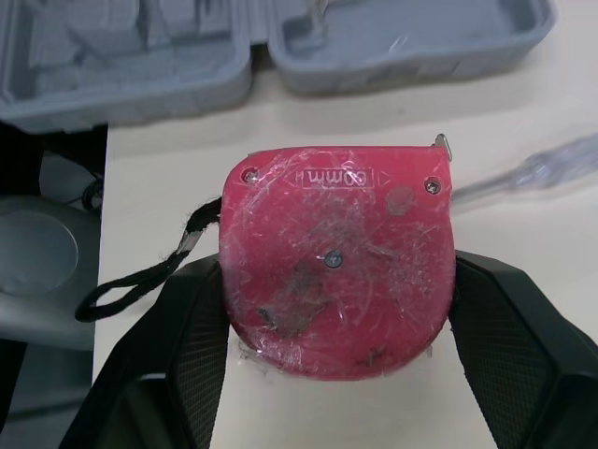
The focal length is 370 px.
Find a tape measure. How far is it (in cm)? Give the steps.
Location: (335, 272)
Edges: (221, 268), (454, 258)
Span in the image = sqrt((454 - 221)**2 + (268 - 258)**2) = 233 px
Physical span ~ 5.5 cm
Depth = focal length * physical span / span in the image = 370 * 5.5 / 233 = 8.7 cm
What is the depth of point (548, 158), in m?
0.15
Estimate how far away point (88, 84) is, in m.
0.17
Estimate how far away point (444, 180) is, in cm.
9.0
